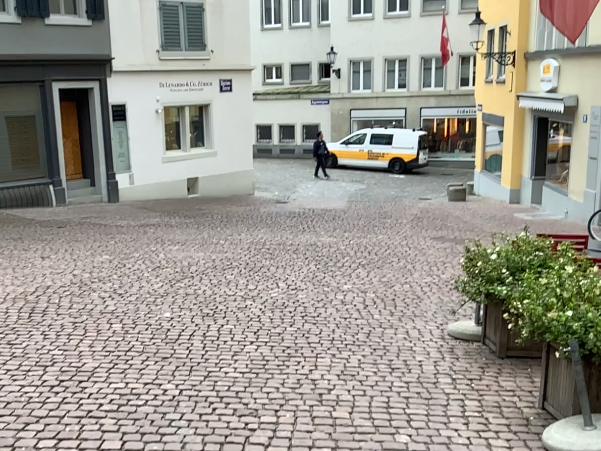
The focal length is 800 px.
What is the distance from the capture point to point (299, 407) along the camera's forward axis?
477 cm

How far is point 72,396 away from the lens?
4.81 m

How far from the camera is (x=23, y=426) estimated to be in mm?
4252

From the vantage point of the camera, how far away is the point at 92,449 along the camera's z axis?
3957mm

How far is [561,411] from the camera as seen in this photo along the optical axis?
4.36 m

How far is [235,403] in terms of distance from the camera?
4.79 meters

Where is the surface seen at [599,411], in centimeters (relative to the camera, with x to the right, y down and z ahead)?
(159, 99, 434)

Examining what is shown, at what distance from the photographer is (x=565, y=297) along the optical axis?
4.54 m

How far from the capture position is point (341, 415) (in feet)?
15.3

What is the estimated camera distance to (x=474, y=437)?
4.34 metres
